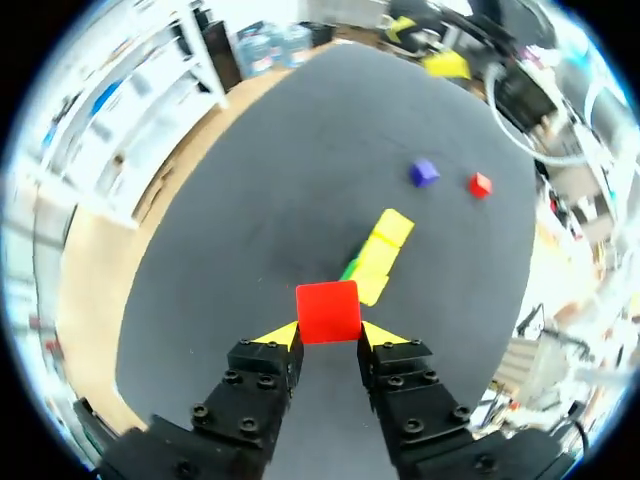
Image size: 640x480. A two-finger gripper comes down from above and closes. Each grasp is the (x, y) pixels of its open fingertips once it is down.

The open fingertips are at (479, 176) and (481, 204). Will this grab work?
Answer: Yes

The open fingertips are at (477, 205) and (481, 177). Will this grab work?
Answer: Yes

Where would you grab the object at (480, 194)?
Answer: [[467, 170], [483, 207]]

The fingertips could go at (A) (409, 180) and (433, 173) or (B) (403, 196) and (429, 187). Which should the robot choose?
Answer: A

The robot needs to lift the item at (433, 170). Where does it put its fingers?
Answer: [[401, 180], [439, 173]]

